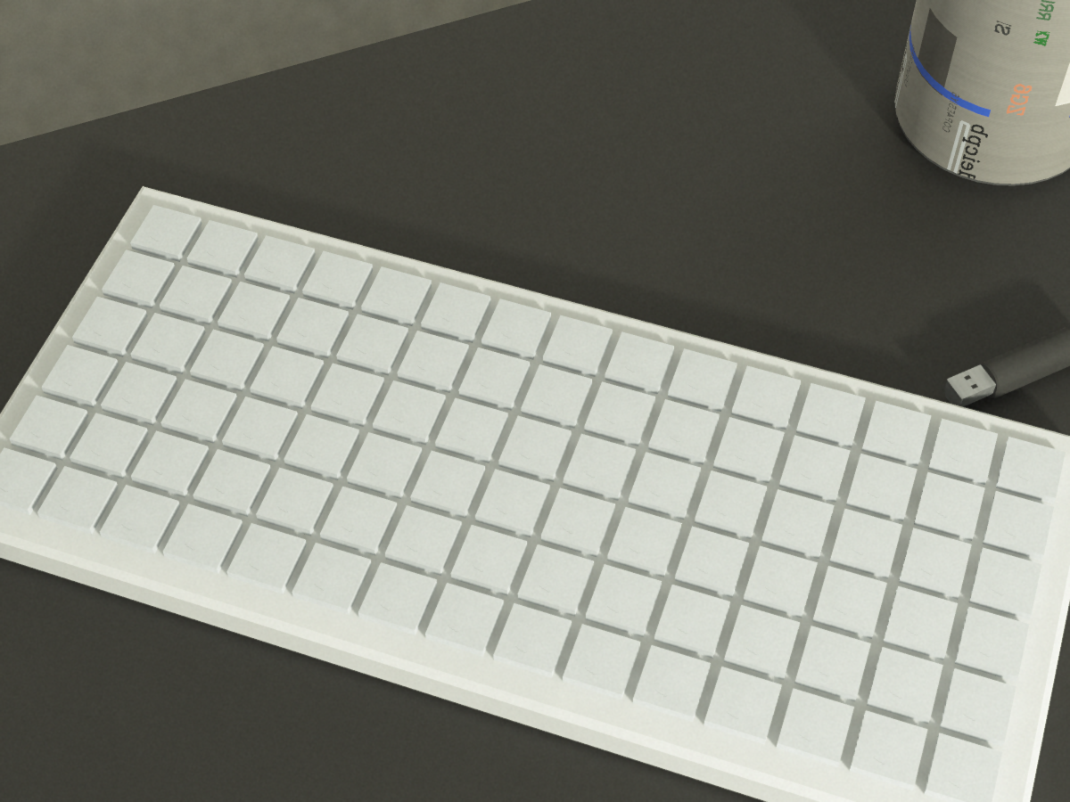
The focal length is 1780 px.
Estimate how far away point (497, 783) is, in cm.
46.0
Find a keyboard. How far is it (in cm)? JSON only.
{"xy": [548, 511], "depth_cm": 49.0}
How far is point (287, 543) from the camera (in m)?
0.481
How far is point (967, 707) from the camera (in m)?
0.453
